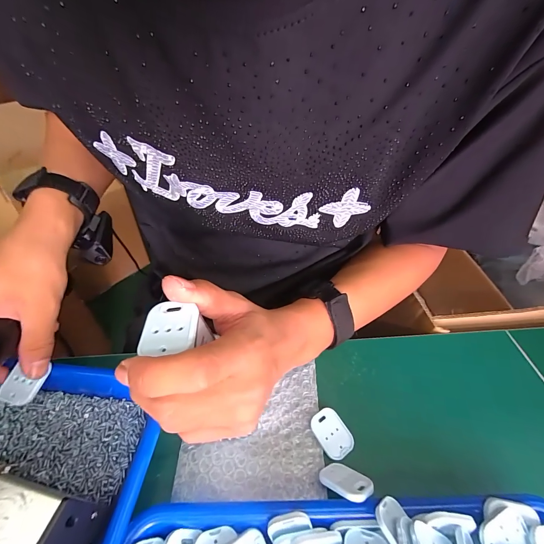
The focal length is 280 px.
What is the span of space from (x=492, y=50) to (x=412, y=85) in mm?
39

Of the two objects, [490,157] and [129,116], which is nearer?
[129,116]

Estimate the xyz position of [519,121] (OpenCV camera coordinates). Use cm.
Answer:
(17.0, -10.4, 19.6)

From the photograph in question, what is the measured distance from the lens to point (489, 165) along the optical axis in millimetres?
220

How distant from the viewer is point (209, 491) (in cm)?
22.5

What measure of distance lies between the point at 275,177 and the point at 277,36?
7.9cm

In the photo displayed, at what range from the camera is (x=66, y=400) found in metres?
0.26

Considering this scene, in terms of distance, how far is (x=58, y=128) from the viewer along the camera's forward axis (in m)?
0.32

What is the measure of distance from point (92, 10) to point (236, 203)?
5.39 inches

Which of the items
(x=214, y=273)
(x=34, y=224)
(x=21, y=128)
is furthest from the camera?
(x=21, y=128)

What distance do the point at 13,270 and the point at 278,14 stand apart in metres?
0.26

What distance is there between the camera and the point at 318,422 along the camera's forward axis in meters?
0.27

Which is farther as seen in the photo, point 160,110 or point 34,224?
point 34,224

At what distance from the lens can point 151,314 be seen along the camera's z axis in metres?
0.17

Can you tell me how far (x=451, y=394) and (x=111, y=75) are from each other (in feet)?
2.00

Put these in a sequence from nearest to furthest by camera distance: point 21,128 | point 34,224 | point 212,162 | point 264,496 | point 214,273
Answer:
point 212,162
point 264,496
point 34,224
point 214,273
point 21,128

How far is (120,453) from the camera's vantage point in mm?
237

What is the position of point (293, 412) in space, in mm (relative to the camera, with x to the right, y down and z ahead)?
(21, 136, 274)

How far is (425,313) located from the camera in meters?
0.37

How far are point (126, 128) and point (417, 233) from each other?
0.27m

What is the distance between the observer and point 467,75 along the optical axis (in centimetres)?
15.7

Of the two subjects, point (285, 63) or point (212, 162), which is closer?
point (285, 63)

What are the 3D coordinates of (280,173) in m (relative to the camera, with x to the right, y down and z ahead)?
(0.006, -0.069, 0.200)
